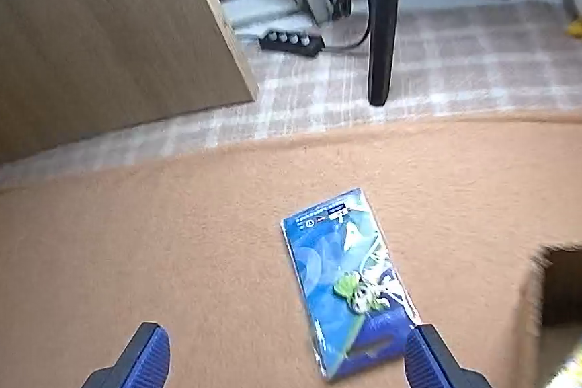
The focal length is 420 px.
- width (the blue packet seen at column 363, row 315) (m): 0.056
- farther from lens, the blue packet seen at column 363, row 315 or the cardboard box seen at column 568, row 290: blue packet
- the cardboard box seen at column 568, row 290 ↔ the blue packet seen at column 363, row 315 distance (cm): 11.5
